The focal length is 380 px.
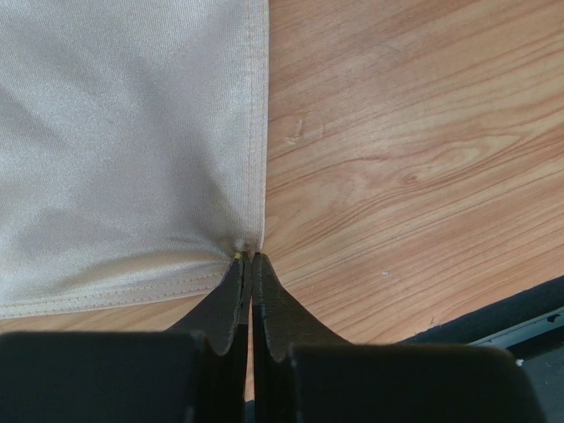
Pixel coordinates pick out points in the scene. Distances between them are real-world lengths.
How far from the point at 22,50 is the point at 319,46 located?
0.312 ft

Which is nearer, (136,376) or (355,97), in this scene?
(136,376)

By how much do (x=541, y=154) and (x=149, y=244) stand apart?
155mm

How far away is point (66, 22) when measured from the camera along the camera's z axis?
0.11 metres

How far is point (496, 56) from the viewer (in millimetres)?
137

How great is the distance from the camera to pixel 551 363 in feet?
0.64

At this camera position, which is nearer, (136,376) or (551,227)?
(136,376)

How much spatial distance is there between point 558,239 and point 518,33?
89 millimetres

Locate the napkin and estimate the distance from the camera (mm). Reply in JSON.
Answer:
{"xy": [49, 132], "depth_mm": 124}

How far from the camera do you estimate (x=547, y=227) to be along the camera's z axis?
0.547ft

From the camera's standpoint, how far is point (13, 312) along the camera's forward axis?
0.484 feet

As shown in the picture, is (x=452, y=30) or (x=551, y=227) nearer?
(x=452, y=30)

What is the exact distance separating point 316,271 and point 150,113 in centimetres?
8.9

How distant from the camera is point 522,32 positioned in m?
0.14

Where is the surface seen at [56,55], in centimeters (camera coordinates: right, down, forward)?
(-7.2, -5.0, 11.6)

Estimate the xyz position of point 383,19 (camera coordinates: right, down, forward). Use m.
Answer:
(0.033, -0.063, 0.127)

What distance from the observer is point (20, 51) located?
4.48 inches

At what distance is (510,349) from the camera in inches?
7.63
